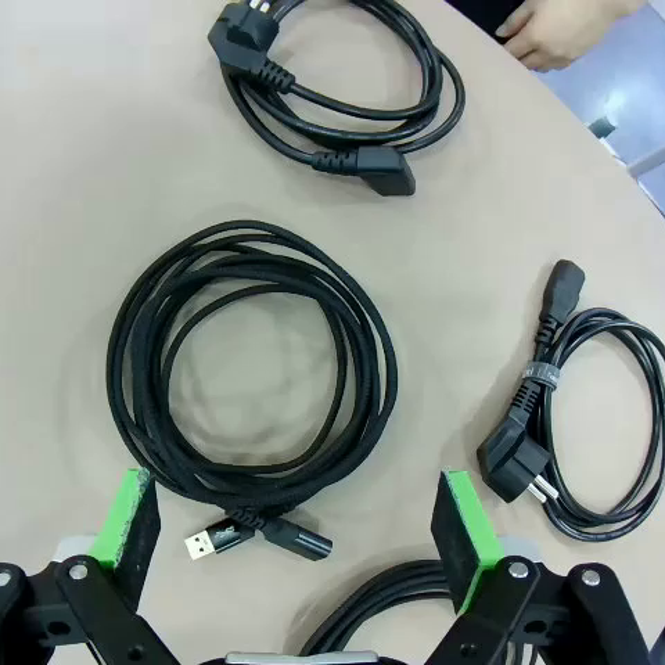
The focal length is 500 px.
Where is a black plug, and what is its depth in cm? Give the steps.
Location: (383, 166)
Edges: (320, 171), (410, 171)
Apparent size = 410 - 320 = 90 px
Actual size ≈ 4.9 cm
Distance = focal length · actual size / apparent size = 500 · 4.9 / 90 = 27.2 cm
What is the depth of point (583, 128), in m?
0.32
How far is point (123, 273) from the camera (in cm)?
24.9
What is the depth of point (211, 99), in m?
0.27
